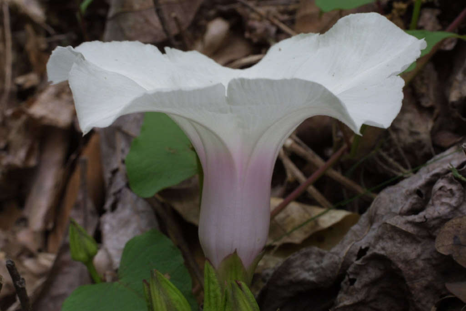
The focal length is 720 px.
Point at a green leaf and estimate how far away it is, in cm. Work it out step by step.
Location: (159, 156)
Opposite edges: (146, 197), (170, 119)
Apparent span = √((170 − 146)² + (197 − 119)²) = 82 px
Physical span ≈ 1.9 cm
Depth = focal length × physical span / apparent span = 720 × 1.9 / 82 = 16.7 cm
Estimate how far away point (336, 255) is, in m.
0.152
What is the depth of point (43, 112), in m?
0.249
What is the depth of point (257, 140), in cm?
13.3
